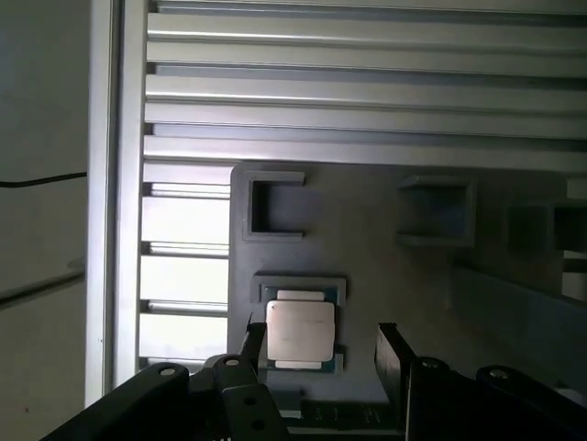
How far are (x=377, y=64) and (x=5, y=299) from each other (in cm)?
131.0

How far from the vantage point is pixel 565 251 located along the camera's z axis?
23.9 cm

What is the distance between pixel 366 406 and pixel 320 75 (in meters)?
0.22

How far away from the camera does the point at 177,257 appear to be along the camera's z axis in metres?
0.24

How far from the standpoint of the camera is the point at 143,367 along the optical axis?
0.25 metres

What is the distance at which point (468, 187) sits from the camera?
194 mm

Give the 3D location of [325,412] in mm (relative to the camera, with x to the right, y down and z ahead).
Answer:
(20, 120, 230)

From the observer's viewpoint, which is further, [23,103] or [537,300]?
[23,103]

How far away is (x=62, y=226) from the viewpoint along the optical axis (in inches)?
42.59

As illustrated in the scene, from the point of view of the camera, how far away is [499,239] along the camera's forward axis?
0.765 ft

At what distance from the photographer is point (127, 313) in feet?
0.81

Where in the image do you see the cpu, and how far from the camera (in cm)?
(301,331), 22.1 cm

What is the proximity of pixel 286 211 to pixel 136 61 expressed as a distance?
140 millimetres

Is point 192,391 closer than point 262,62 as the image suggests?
Yes

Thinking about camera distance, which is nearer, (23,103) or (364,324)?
(364,324)

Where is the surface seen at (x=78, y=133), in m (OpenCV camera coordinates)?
(-0.646, -0.272, 1.073)

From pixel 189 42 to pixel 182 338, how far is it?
7.77 inches

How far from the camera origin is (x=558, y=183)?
23.4 cm
